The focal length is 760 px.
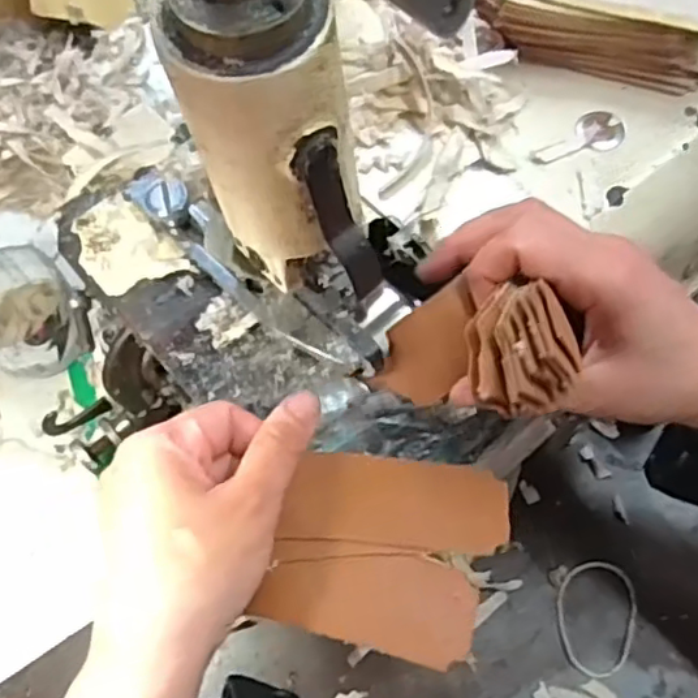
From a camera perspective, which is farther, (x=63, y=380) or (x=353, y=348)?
(x=63, y=380)

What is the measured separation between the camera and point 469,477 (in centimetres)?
30.9

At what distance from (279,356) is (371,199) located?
9.3cm

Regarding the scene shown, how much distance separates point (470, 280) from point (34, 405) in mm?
318

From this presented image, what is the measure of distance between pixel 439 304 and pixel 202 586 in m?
0.148

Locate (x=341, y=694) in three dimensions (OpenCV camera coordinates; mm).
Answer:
(-4, 189, 411)

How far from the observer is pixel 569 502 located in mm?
446

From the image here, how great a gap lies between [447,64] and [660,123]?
113 millimetres

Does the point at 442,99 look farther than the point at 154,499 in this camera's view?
Yes

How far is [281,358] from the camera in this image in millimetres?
344

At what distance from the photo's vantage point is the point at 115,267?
374 millimetres

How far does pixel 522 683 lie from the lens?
0.410 m

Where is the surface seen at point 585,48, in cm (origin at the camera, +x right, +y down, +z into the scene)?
(12.1, -15.3, 38.8)

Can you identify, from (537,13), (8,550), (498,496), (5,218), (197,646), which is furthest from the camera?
(5,218)

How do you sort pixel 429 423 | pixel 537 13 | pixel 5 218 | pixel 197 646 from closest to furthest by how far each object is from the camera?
pixel 197 646 < pixel 429 423 < pixel 537 13 < pixel 5 218

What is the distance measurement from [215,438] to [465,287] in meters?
0.119

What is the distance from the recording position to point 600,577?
427mm

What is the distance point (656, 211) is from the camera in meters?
0.380

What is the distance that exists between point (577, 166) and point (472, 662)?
0.897 ft

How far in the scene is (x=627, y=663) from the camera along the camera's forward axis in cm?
40.7

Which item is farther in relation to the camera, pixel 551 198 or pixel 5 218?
pixel 5 218

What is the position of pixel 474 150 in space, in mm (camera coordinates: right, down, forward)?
(63, -100, 385)

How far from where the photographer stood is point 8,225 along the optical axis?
1.822ft
